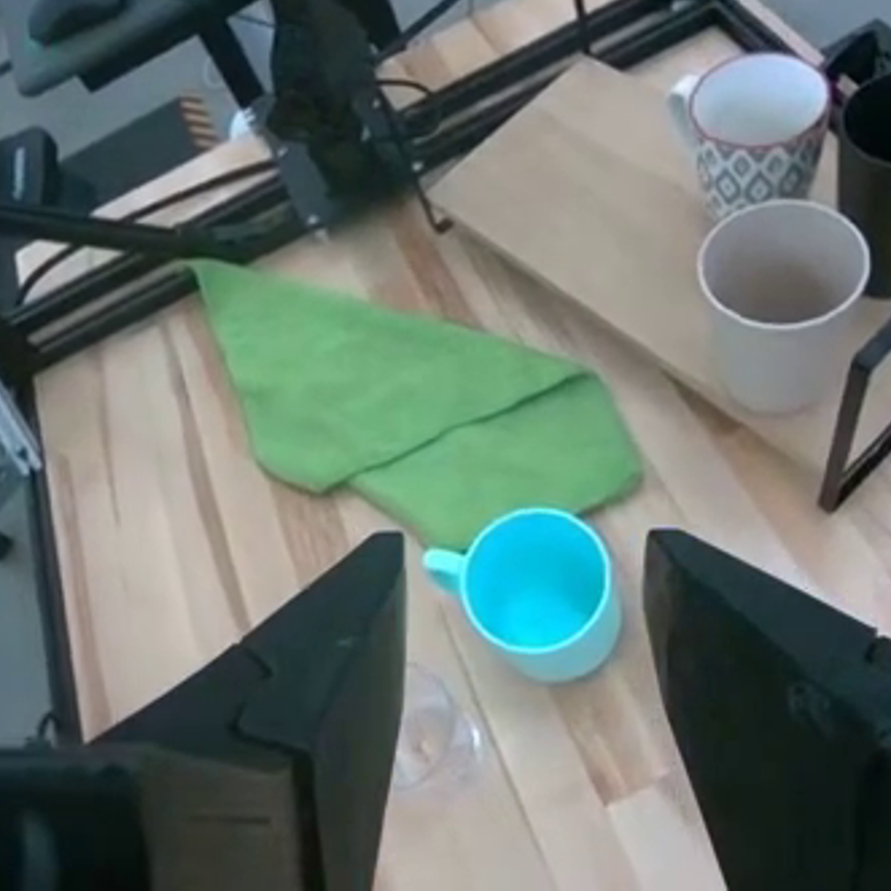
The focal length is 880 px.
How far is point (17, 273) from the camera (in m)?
0.911
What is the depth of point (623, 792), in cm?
51.4
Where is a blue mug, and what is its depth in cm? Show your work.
Pixel: (531, 577)
Edges: (488, 525), (602, 661)
Apparent span = sqrt((602 - 488)^2 + (661 - 525)^2) = 177 px
Actual span ≈ 10.3 cm
Distance = focal length * actual span / apparent span = 880 * 10.3 / 177 = 51.2 cm
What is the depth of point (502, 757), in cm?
54.2
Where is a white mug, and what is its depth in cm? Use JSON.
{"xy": [746, 109], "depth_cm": 56.1}
